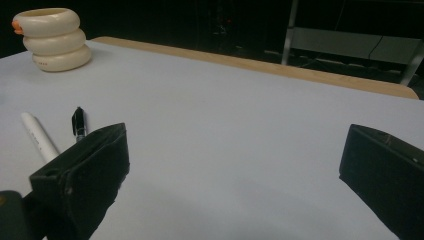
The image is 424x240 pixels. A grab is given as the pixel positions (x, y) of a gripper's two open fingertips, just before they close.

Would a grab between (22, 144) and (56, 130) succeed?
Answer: Yes

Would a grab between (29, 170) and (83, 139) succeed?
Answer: No

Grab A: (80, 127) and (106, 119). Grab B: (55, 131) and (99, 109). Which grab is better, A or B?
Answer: B

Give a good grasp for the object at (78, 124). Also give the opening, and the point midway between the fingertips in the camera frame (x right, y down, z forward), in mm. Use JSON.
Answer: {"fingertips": [[64, 129], [95, 120]], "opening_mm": 37, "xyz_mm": [-170, 7, 278]}

